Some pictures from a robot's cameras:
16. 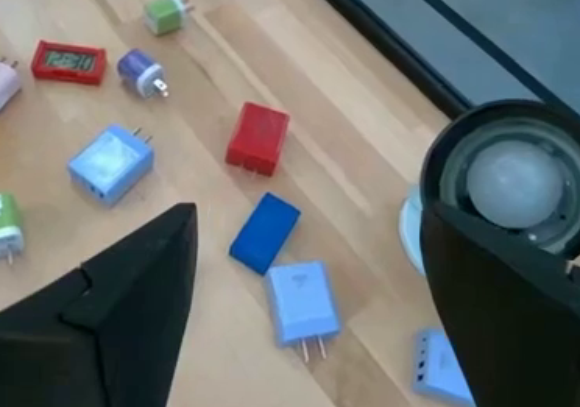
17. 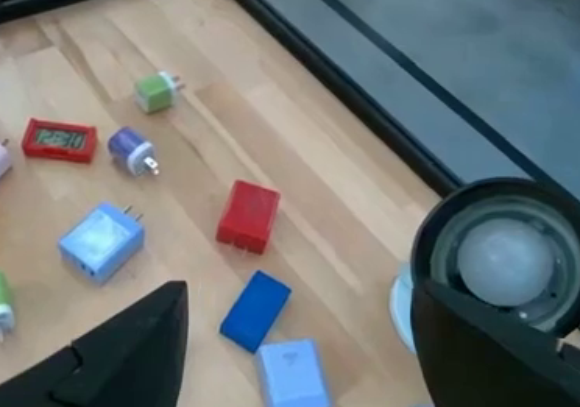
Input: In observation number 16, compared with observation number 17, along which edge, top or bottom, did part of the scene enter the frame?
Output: bottom
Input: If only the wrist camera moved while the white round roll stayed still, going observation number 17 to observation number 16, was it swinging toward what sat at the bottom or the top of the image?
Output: the bottom
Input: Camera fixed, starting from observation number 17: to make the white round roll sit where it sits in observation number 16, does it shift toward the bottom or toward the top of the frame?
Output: toward the top
